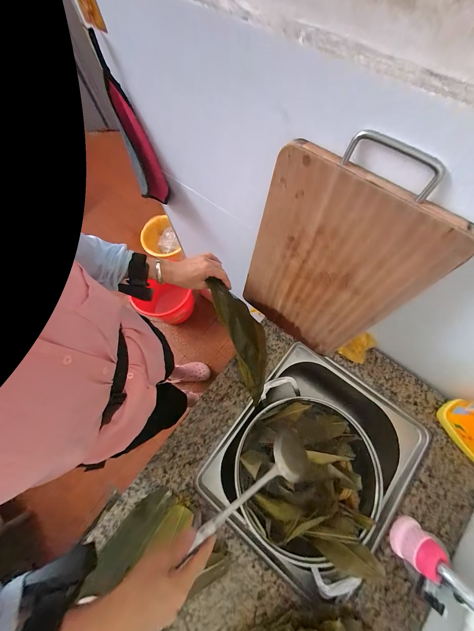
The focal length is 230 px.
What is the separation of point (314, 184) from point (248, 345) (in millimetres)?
331

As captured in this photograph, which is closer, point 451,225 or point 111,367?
point 451,225

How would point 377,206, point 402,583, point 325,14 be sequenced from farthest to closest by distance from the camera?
point 402,583
point 377,206
point 325,14

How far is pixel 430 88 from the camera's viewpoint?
0.19 metres

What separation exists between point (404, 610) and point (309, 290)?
625 millimetres

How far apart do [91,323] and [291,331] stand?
0.44 m

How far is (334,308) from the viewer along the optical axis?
0.43 meters

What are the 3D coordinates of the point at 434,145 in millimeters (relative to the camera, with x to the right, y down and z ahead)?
(189, -163, 217)

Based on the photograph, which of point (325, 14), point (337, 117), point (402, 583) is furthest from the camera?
point (402, 583)

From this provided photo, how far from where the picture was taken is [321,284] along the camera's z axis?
0.42m

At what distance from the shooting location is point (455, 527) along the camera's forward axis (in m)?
0.45

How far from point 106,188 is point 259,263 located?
1.58 m

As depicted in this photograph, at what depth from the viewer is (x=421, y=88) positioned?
0.19 meters

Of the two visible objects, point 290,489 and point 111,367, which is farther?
point 290,489

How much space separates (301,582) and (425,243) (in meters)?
0.66

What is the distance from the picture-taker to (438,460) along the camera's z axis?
1.598 feet

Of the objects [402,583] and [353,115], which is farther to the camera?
[402,583]

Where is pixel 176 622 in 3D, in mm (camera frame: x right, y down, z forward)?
(-114, 582, 428)

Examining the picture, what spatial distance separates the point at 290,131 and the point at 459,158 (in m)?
0.27

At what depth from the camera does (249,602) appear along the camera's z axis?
429mm

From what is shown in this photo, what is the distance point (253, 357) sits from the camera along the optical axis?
511mm

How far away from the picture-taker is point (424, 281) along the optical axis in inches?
11.60

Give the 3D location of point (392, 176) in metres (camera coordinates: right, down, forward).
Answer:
(0.177, -0.158, 0.258)
